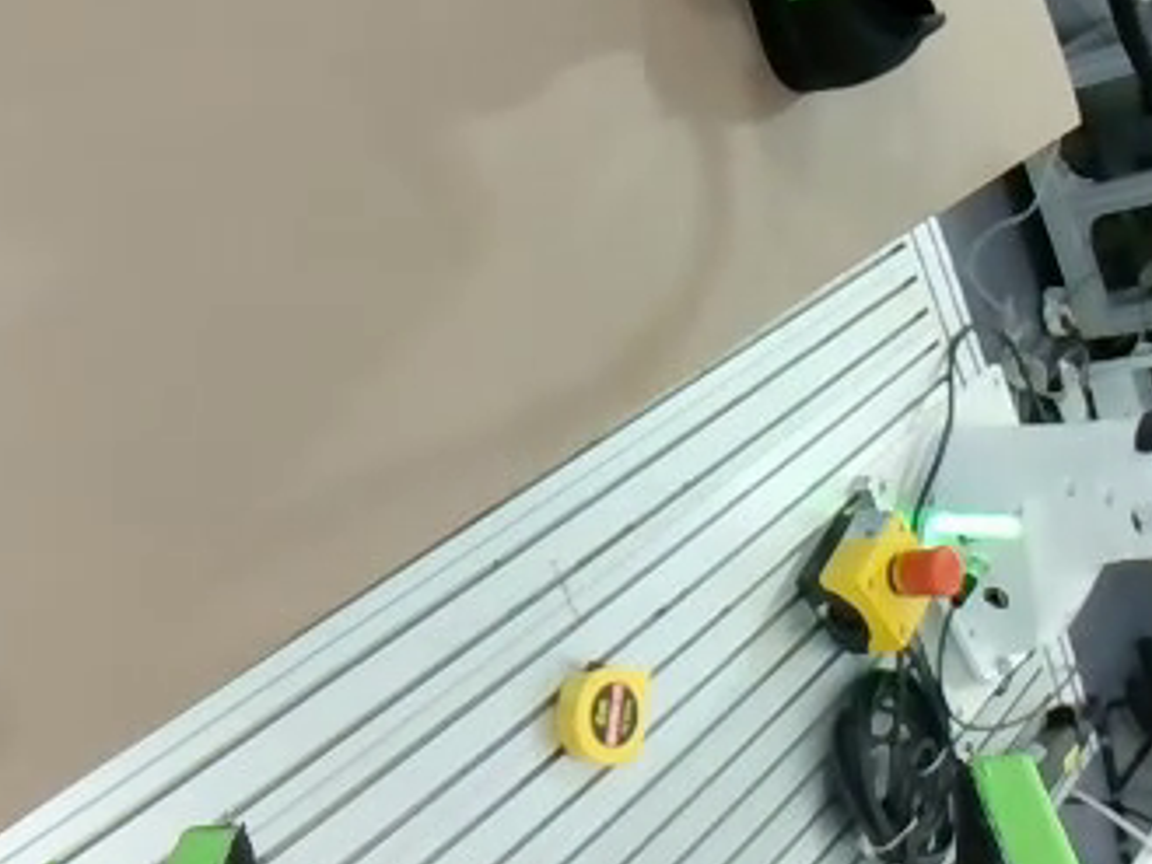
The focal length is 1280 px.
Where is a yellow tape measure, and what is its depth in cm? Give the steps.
Pixel: (597, 715)
Edges: (600, 666), (600, 767)
Size in the image = 767 - 666 = 101 px
Actual size: about 6.1 cm
Distance from the camera = focal length * actual size / size in the image = 1280 * 6.1 / 101 = 77.3 cm
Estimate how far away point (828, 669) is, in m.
0.93
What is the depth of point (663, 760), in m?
0.81
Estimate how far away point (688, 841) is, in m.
0.82
